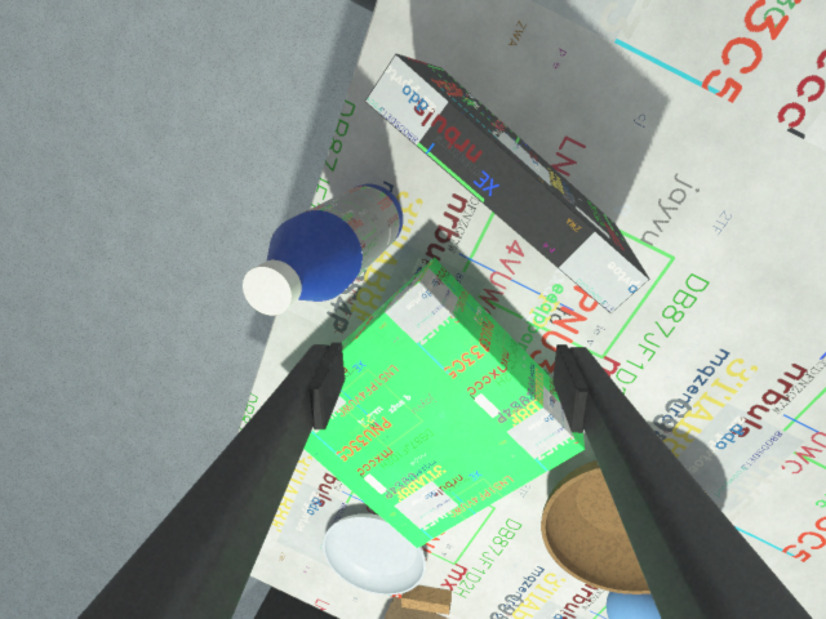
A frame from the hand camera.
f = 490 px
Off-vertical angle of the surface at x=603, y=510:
90 deg
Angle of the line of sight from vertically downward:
27 deg
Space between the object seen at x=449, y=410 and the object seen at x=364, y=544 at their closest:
4.1 centimetres
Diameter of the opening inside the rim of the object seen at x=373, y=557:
13.0 centimetres
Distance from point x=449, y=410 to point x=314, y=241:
21.4 centimetres
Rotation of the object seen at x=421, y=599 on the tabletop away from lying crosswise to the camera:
2 deg
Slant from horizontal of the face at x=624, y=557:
45 deg
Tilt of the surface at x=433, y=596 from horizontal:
89 deg
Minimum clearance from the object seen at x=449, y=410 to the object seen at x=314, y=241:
3.7 centimetres
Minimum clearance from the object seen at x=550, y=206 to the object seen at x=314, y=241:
7.8 centimetres
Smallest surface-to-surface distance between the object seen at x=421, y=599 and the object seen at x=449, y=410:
14.7 centimetres
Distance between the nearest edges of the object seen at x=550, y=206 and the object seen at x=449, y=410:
9.9 centimetres
